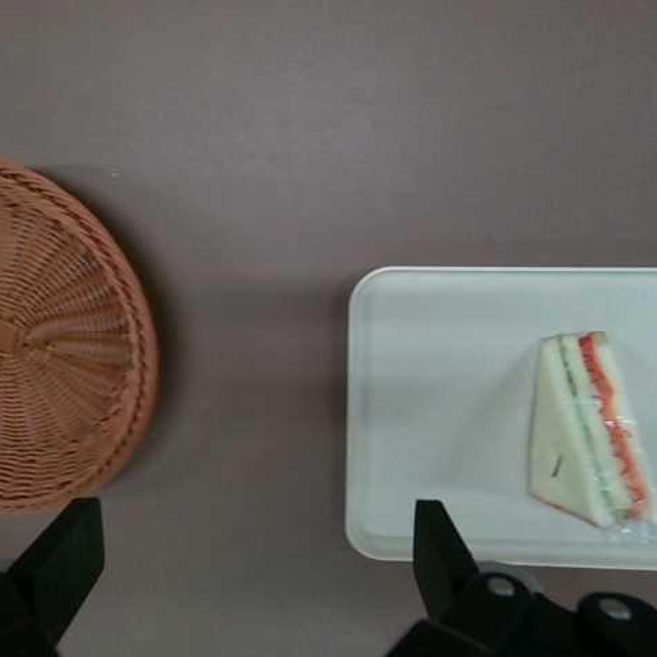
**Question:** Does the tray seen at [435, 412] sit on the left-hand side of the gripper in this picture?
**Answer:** Nope

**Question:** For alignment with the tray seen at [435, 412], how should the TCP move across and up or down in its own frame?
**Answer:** 12.7 cm to the right, 6.0 cm down

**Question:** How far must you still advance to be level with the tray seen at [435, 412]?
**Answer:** 28.1 cm

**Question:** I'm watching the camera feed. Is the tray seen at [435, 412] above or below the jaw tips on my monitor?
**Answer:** Above

